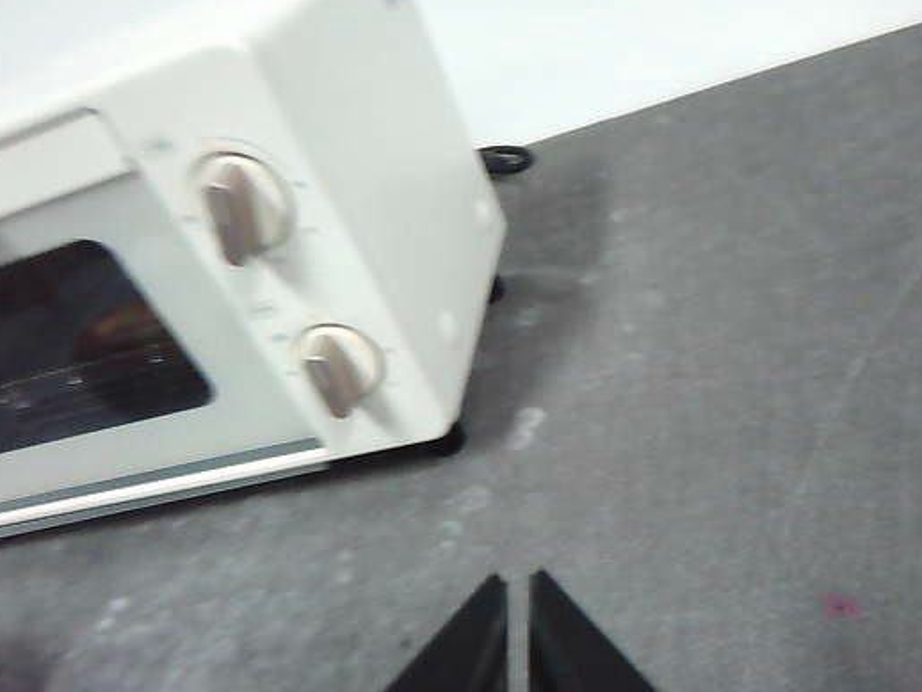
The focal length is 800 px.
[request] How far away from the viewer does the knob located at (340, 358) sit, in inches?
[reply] 13.0 inches
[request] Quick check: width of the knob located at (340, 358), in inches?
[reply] 1.1 inches
